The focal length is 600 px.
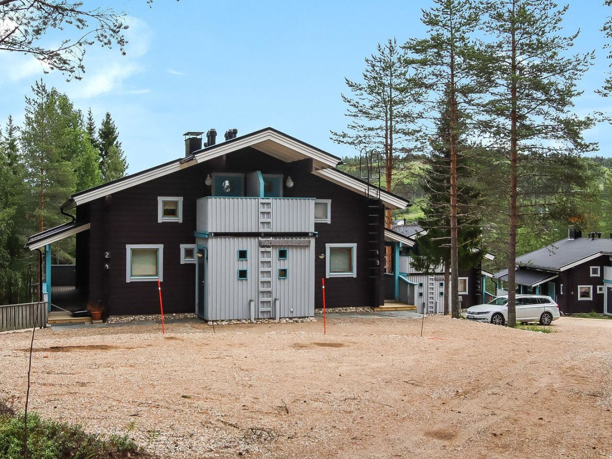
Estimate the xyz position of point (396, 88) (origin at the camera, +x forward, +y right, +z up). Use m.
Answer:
(29.39, 4.35, 6.79)

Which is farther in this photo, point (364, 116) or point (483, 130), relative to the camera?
point (364, 116)

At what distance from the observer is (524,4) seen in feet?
86.3

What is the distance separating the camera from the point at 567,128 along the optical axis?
26.6 meters

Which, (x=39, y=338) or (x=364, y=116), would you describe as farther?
(x=364, y=116)

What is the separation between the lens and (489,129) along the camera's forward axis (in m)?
27.0

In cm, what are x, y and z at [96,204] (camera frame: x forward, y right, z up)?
(1940, -690, 84)

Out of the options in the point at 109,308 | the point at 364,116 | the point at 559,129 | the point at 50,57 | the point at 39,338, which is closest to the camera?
the point at 50,57

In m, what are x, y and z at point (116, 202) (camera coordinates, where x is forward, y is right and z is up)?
(19.25, -6.16, 0.87)

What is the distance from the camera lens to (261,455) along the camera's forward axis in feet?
22.2

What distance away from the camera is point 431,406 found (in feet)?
30.4

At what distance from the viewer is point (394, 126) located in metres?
33.3

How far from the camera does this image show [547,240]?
6586cm

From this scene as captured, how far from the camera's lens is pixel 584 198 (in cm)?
2714

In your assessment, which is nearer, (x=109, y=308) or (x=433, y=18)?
(x=109, y=308)

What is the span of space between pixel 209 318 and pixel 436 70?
15.5m

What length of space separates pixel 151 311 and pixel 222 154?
5.73 meters

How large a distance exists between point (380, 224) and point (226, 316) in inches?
284

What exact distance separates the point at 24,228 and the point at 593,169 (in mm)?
32813

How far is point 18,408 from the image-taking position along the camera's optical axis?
24.9ft

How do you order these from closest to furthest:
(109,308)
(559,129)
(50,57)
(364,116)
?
(50,57), (109,308), (559,129), (364,116)

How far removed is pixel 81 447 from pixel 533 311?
29.0 m

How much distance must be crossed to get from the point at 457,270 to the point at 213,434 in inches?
830
